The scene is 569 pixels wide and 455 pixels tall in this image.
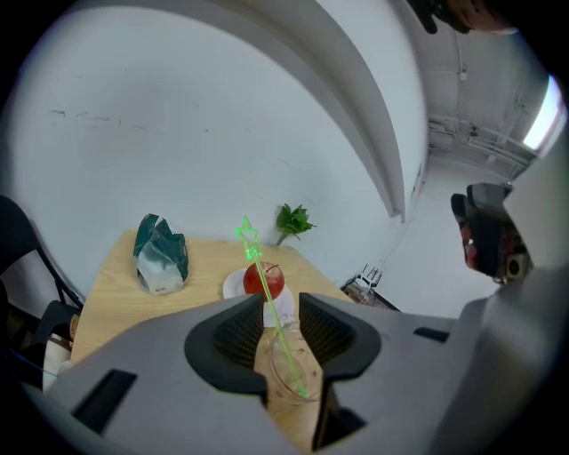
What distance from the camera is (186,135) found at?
251mm

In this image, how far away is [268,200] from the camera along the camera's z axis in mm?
471

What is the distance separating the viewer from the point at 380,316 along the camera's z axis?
57 millimetres

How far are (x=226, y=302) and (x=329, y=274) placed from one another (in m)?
1.168

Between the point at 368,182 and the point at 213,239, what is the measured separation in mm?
1006

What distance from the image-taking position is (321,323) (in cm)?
8.0

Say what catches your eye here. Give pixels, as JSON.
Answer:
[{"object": "star stick", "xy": [275, 313]}, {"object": "clear cup", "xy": [286, 371]}]

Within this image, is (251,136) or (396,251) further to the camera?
(396,251)

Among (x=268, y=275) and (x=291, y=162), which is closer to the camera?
(x=268, y=275)

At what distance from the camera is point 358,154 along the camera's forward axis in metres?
0.651

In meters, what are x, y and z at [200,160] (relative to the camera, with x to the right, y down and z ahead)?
(-0.219, -0.177, 0.299)

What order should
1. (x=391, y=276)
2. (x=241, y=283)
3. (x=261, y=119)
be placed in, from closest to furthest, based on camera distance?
(x=241, y=283)
(x=261, y=119)
(x=391, y=276)

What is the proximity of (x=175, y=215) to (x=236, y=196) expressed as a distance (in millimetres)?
189

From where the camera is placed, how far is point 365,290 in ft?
4.752

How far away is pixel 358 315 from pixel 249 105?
480 mm

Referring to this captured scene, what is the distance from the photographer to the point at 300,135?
42.4 centimetres

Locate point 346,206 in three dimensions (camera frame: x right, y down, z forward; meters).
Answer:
(0.390, -0.131, 0.790)

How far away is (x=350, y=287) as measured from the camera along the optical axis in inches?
59.37
